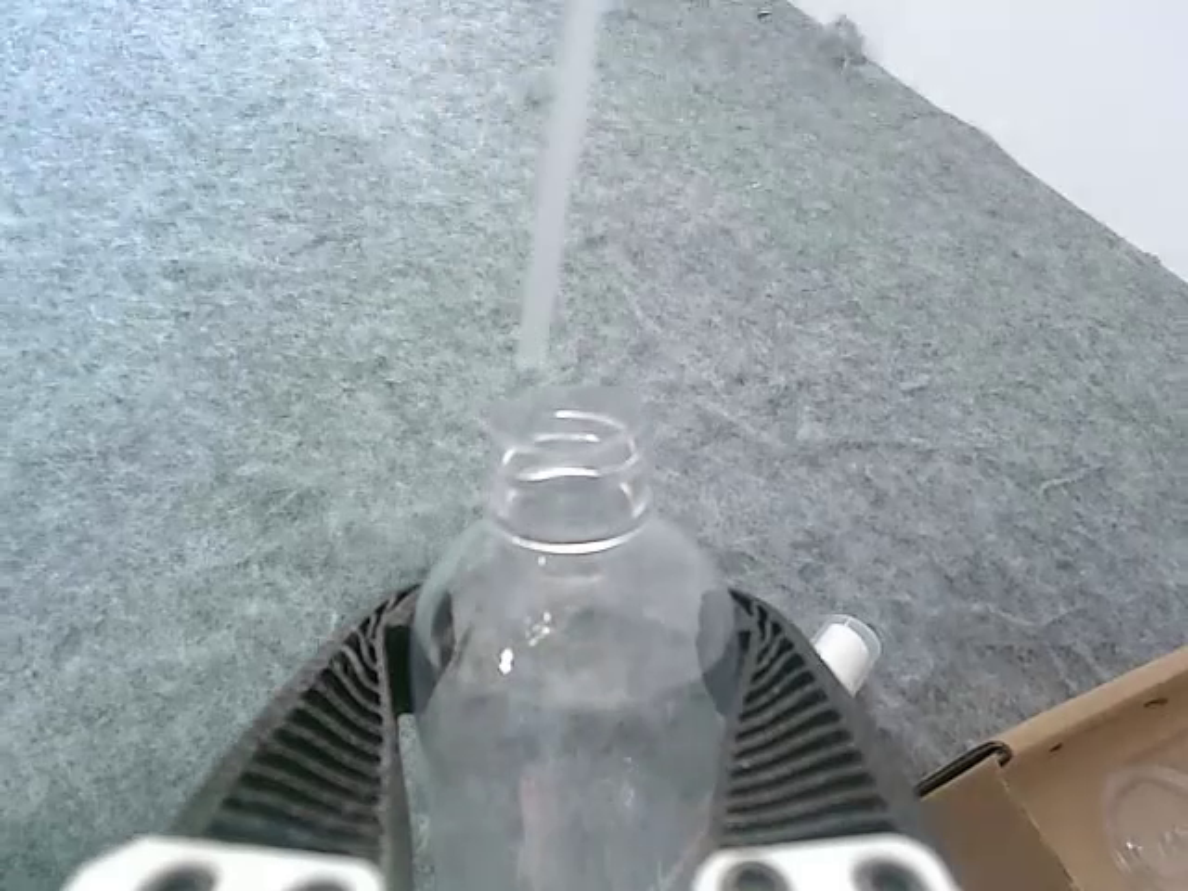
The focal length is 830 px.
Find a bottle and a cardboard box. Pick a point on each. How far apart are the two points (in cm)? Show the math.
Bottle: at (576, 650), depth: about 11.5 cm
Cardboard box: at (1070, 802), depth: about 22.9 cm
Offset in the image plane: about 14.7 cm
Depth offset = 22.9 - 11.5 = 11.4 cm
Straight-line distance = sqrt(offset in the image plane^2 + depth offset^2) = sqrt(14.7^2 + 11.4^2) = 18.6 cm
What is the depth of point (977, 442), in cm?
31.2
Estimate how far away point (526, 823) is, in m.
0.12
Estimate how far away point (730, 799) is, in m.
0.09
